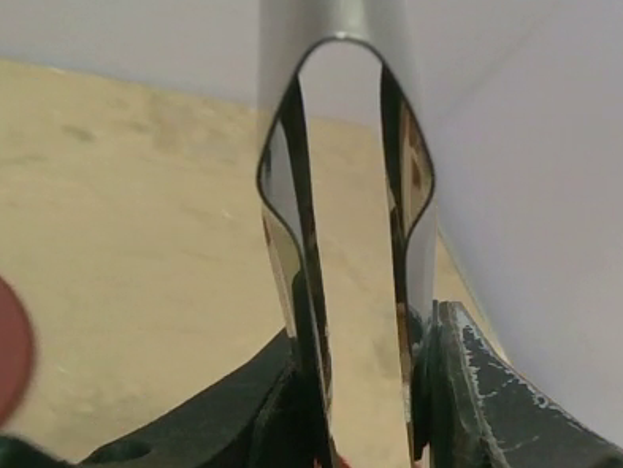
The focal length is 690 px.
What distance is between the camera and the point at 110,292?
51.5 centimetres

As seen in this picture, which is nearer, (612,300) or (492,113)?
(612,300)

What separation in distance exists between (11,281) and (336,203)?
1.100 feet

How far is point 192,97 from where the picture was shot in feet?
2.254

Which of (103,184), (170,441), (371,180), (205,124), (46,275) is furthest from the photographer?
(371,180)

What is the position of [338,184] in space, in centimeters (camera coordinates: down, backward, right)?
(-5.4, -74.7, 3.1)

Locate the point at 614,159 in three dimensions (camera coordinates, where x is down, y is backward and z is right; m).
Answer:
(-0.081, -0.710, 0.333)

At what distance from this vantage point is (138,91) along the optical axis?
0.649 m

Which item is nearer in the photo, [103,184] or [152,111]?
[103,184]

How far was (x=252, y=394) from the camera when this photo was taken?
0.314 feet

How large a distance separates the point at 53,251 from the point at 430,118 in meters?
0.527

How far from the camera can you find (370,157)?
815mm

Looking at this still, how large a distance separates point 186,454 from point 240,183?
590 mm

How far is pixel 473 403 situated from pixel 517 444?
0.048 feet

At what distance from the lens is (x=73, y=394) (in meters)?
0.459

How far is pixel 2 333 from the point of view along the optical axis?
1.466ft

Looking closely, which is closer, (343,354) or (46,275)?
(46,275)

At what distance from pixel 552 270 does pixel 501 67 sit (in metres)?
0.263

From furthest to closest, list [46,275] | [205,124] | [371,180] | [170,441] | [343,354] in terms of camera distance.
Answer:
1. [371,180]
2. [205,124]
3. [343,354]
4. [46,275]
5. [170,441]

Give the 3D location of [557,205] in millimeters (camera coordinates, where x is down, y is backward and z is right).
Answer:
(-32, -763, 285)

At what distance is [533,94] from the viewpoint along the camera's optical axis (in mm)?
793

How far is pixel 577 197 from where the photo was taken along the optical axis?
744mm

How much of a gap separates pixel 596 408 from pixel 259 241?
0.410 metres
